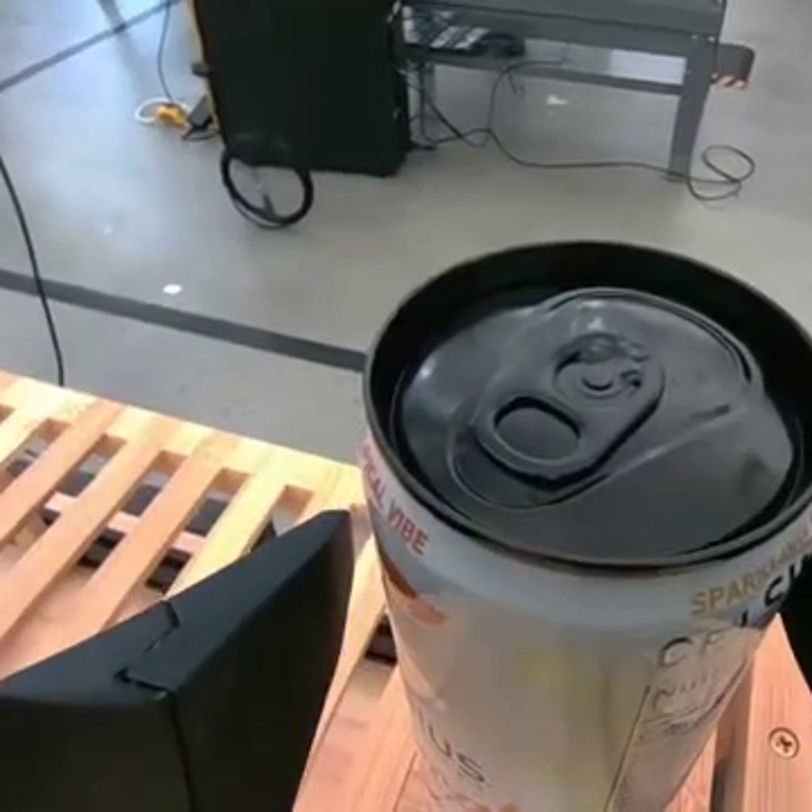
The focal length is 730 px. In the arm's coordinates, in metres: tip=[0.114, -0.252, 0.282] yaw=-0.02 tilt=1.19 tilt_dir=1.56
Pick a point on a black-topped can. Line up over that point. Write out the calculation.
Black-topped can: pixel (596, 429)
Spot straight below the gripper: (570, 535)
Gap right in the image ≈ 0.000 m
Gap up in the image ≈ -0.007 m (measured parallel to the ground, though from here the point appears above the landing spot)
Image right, in the arm's axes = (cos(yaw), sin(yaw)) = (cos(-0.02), sin(-0.02)) = (1.000, -0.020)
Image up, in the arm's axes = (-sin(yaw), cos(yaw)) = (0.020, 1.000)
Move = gap right × image right + gap up × image up = 0.000 × (1.000, -0.020) + (-0.007) × (0.020, 1.000) = (0.000, -0.007) m
New position = tip + move = (0.114, -0.252) + (0.000, -0.007) = (0.114, -0.259) m
Distance to move = √(0.000² + (-0.007)²) = 0.007 m
Lined up to begin with (within 0.02 m)? 0.007 < 0.02, so yes
